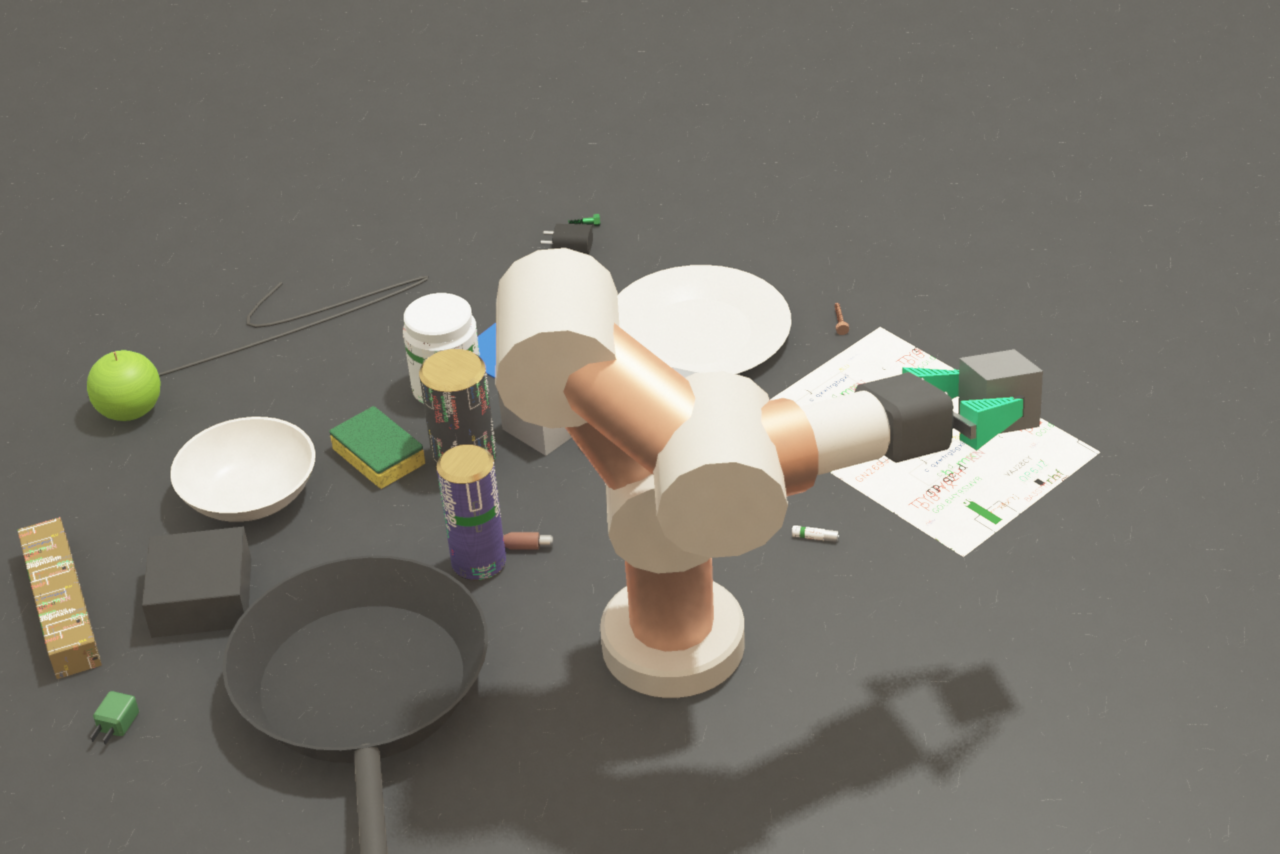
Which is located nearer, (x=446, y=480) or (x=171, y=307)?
(x=446, y=480)

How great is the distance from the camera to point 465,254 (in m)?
2.404

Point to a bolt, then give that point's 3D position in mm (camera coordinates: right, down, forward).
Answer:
[841, 324], at (218, -111, 2246)

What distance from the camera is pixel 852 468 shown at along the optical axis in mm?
2090

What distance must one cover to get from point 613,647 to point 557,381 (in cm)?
33.6

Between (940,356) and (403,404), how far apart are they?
575 mm

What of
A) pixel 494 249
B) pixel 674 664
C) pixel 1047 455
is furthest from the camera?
pixel 494 249

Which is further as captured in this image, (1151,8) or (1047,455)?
(1151,8)

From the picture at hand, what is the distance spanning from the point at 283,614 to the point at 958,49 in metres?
1.255

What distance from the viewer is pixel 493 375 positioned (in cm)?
222.8

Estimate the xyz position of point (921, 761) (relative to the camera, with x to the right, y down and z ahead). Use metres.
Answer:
(0.244, 0.290, 1.798)

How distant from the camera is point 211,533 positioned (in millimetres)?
1998

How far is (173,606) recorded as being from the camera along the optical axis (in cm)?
193.4

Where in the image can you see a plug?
(527, 541)

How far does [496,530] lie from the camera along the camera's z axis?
196.5 cm

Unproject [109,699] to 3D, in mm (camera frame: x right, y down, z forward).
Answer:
(-479, 246, 1870)

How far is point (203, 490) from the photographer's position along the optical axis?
2099mm

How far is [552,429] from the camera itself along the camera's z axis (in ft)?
6.942

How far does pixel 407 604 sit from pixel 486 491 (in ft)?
0.454
